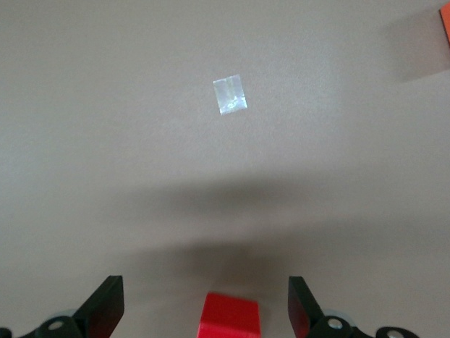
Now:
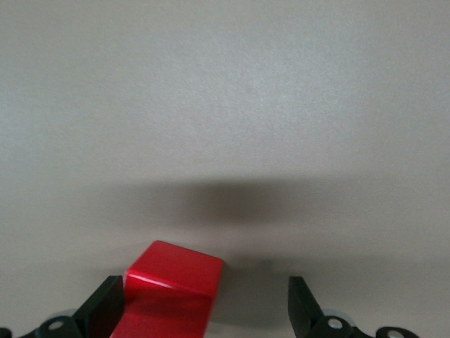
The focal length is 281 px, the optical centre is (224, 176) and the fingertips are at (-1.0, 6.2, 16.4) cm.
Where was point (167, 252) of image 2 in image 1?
[220, 302]
